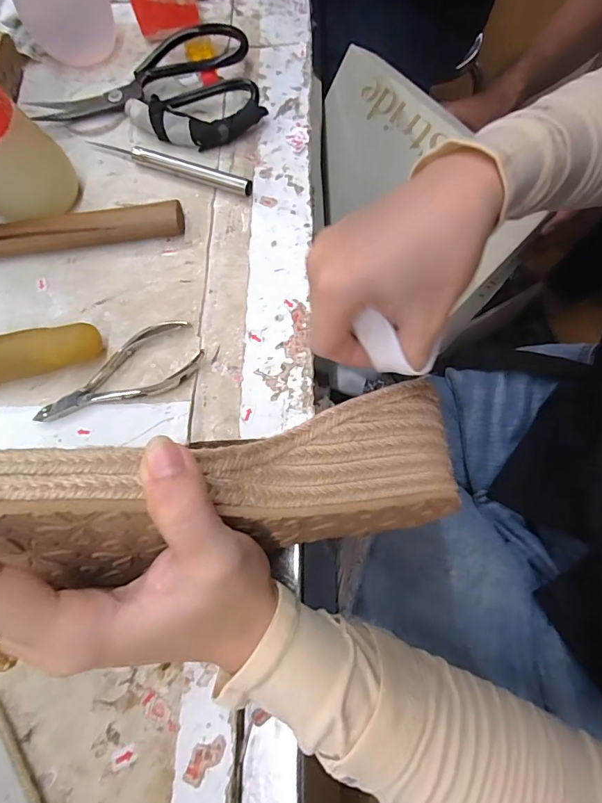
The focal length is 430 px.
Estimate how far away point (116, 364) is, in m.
0.266
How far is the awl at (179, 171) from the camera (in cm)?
33.2
